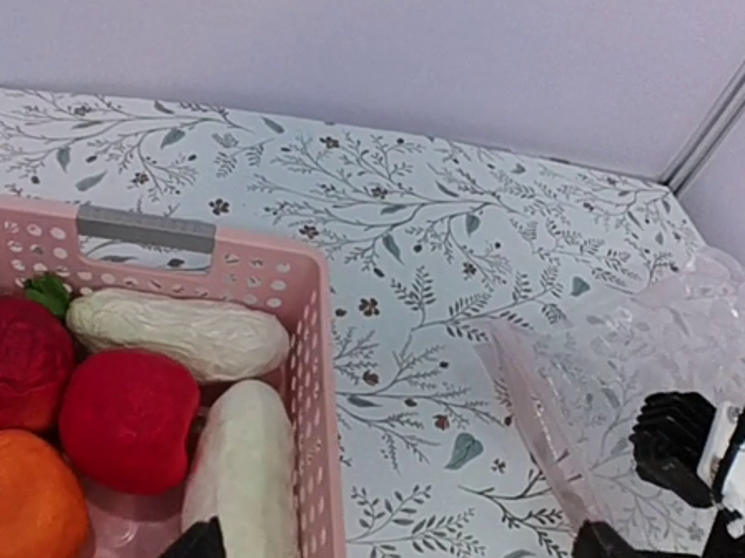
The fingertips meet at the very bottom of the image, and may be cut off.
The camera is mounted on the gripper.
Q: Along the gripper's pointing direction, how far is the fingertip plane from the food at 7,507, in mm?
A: around 64 millimeters
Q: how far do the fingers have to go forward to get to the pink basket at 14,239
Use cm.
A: around 19 centimeters
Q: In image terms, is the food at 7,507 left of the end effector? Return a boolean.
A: true
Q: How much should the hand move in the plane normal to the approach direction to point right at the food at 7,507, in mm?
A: left: 170 millimeters, down: 89 millimeters
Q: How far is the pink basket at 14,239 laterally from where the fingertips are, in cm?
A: left: 22 centimeters
